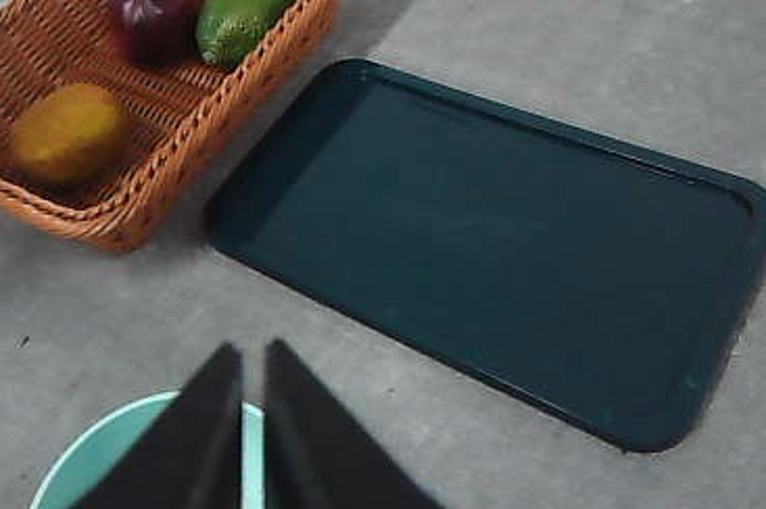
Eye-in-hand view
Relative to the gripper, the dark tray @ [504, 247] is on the right.
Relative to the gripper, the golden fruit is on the left.
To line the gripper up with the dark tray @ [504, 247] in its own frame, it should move 13.2 centimetres to the right and 15.2 centimetres down.
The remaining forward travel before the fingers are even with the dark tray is 33.0 centimetres.
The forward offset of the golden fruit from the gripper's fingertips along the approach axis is 39.9 centimetres.
